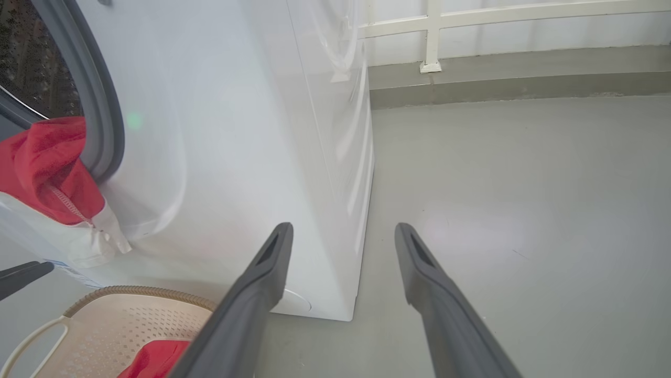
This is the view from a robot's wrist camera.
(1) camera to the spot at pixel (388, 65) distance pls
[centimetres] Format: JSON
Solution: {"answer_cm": 104.8}
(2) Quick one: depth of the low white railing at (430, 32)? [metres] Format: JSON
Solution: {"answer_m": 0.851}
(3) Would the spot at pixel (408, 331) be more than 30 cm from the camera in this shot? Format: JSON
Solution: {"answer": true}
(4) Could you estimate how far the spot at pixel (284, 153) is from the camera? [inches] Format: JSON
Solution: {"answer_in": 7.0}
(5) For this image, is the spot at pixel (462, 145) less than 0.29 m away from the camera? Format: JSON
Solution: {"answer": false}
